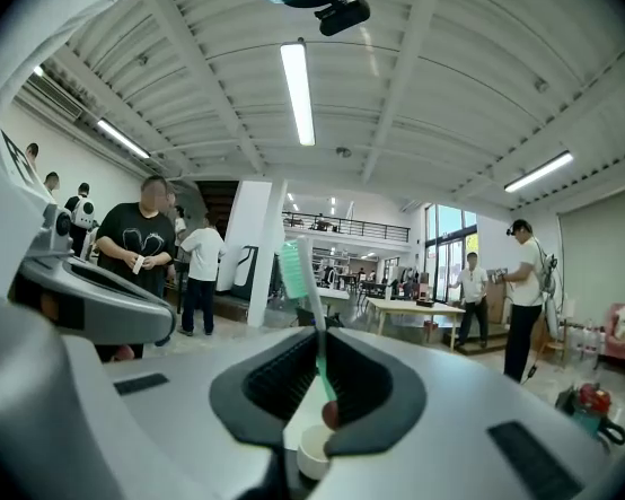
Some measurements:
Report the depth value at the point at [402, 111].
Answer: 1.30m
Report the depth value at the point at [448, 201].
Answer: 2.76m
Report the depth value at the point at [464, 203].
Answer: 2.72m
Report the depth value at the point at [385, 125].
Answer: 1.50m
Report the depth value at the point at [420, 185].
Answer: 2.76m
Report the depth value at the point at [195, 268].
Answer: 1.86m
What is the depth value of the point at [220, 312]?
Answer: 2.69m
